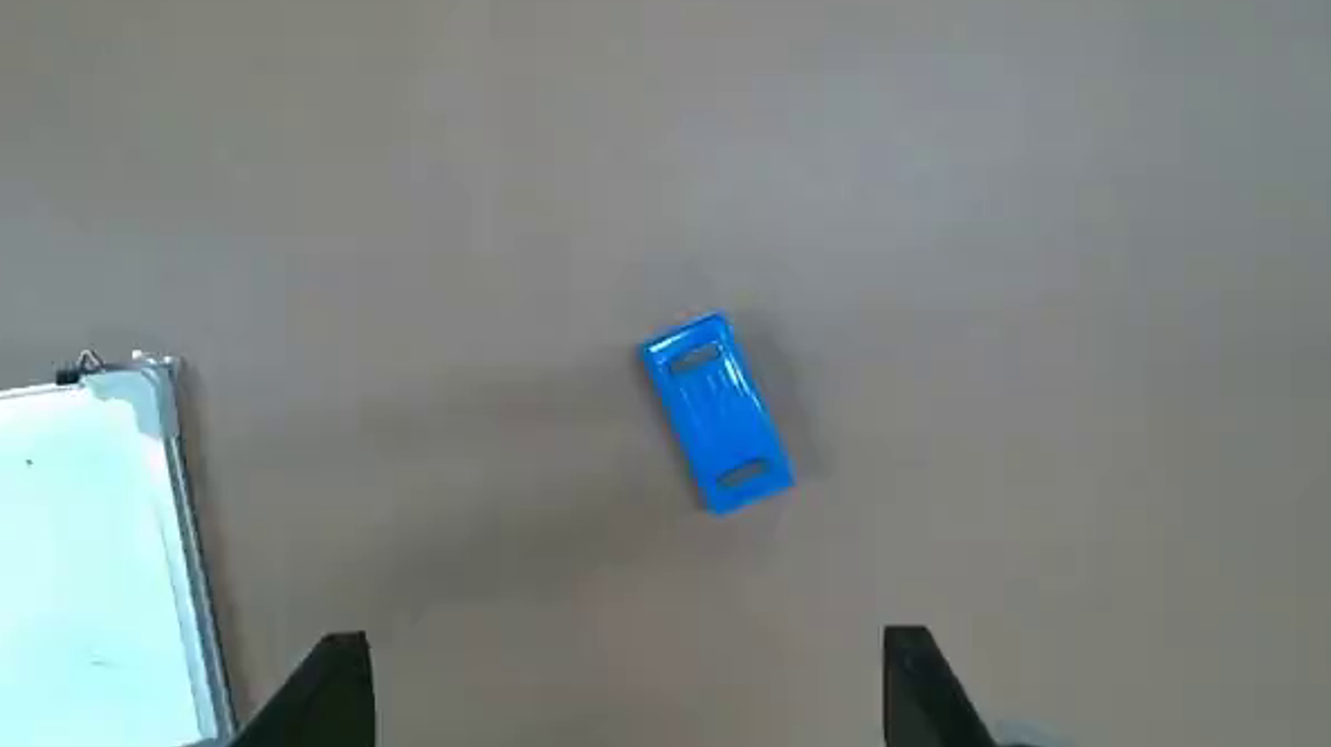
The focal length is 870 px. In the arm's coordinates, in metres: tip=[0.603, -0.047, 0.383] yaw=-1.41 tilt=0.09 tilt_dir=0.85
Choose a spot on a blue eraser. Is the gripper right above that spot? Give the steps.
Blue eraser: pixel (721, 425)
Going straight down, the gripper lands at: (703, 396)
Error right in the picture ≈ 0.010 m
Error up in the picture ≈ -0.017 m
Picture right, in the arm's axes = (cos(yaw), sin(yaw)) = (cos(-1.41), sin(-1.41)) = (0.160, -0.987)
Picture up, in the arm's axes = (-sin(yaw), cos(yaw)) = (0.987, 0.160)
Move = error right * picture right + error up * picture up = 0.010 * (0.160, -0.987) + (-0.017) * (0.987, 0.160) = (-0.015, -0.013) m
Goal = tip + move = (0.603, -0.047) + (-0.015, -0.013) = (0.588, -0.060) m
Length of the move = sqrt((-0.015)^2 + (-0.013)^2) = 0.01985 m
Lined up (within 0.02 m)? 0.01985 < 0.02, so yes
